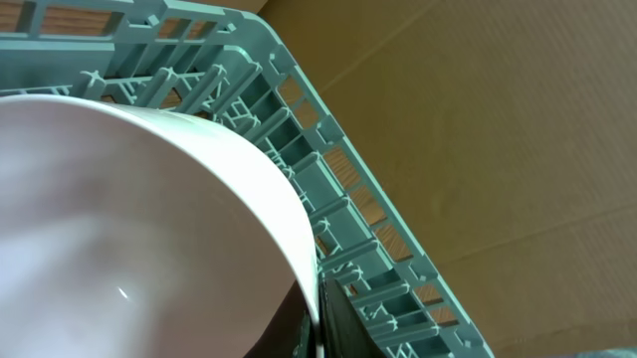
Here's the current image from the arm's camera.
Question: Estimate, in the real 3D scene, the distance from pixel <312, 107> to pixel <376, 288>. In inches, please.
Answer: About 8.7 inches

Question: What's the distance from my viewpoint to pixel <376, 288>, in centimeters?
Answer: About 37.3 centimeters

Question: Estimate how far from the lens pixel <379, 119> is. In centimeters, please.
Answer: About 54.7 centimeters

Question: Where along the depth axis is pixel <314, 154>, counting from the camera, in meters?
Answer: About 0.367 meters

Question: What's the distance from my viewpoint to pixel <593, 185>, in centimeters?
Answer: About 43.7 centimeters

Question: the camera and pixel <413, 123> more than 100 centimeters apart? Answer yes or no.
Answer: No

